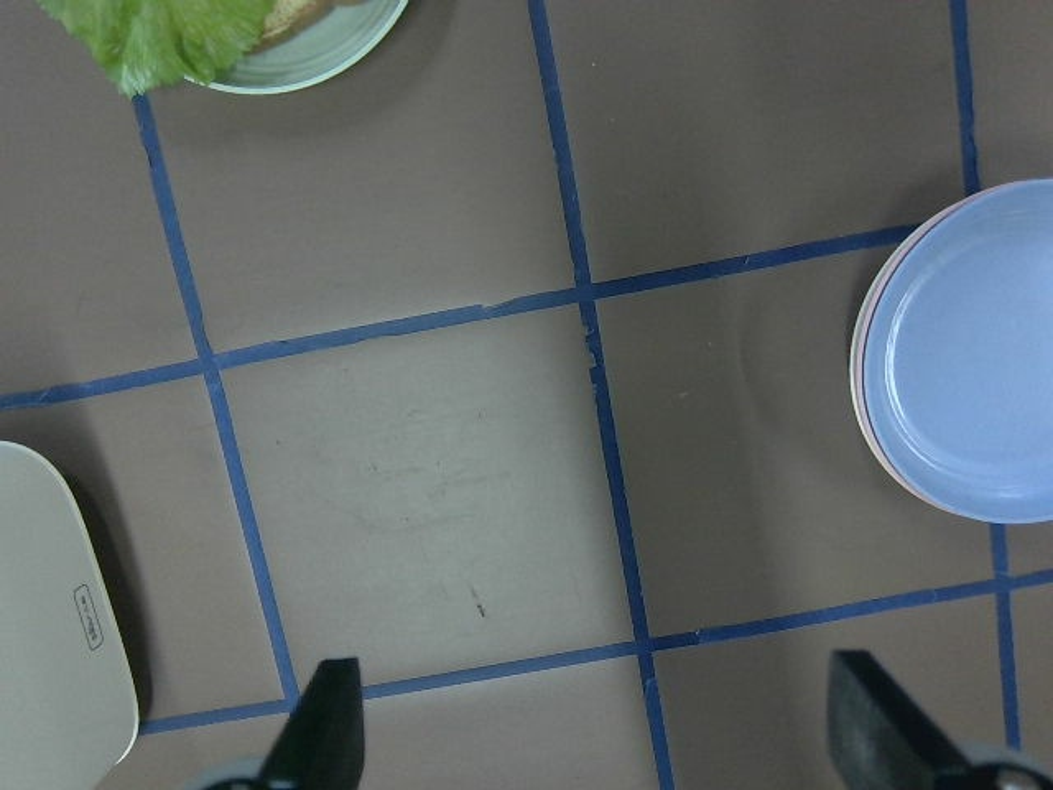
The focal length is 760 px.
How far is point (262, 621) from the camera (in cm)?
51.5
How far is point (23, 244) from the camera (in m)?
0.474
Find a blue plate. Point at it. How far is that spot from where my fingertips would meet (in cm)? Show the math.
Where the fingertips would meet: at (590, 671), depth ≈ 16.0 cm
Blue plate: at (960, 338), depth ≈ 46.9 cm
Ahead = object depth - fingertip depth = 46.9 - 16.0 = 30.9 cm
Right of the fingertips ≈ 25.2 cm
Down from the fingertips ≈ -9.4 cm
Straight-line distance = √(ahead² + right² + down²) = √(30.9² + 25.2² + (-9.4)²) = 41.0 cm
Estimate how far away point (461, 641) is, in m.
0.516
